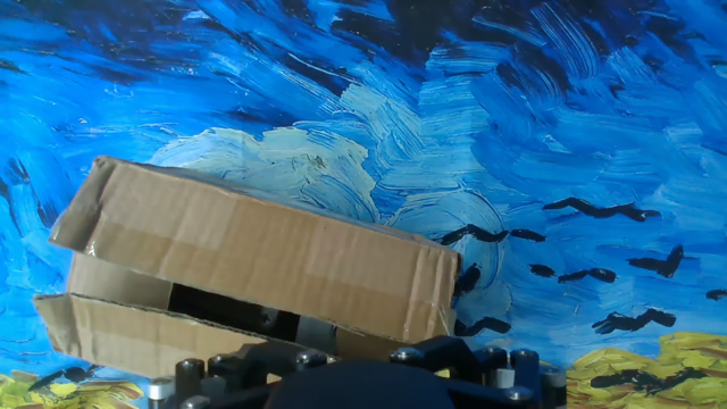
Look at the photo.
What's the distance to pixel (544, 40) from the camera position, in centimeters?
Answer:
42.6 cm or so.
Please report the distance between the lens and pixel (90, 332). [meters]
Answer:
I'd say 0.268 m.
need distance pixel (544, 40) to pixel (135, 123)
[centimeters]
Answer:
My estimate is 34.1 cm.
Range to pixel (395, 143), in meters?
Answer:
0.423 m or so.
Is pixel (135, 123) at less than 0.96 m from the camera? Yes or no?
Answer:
yes
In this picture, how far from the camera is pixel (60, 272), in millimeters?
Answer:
Estimated at 417 mm.
